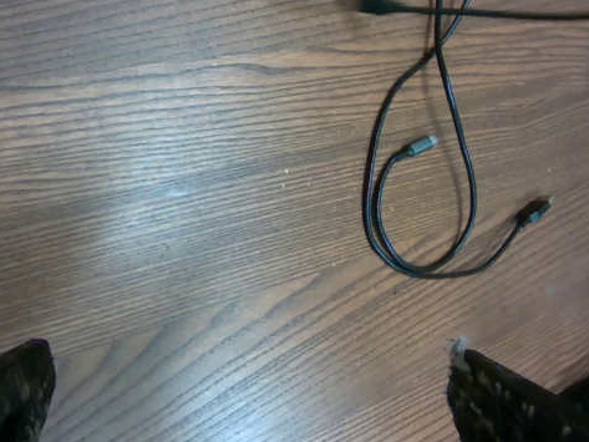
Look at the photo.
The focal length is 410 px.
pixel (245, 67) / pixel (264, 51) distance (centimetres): 1.9
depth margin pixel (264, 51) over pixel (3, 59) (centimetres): 7.1
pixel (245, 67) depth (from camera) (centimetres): 27.9
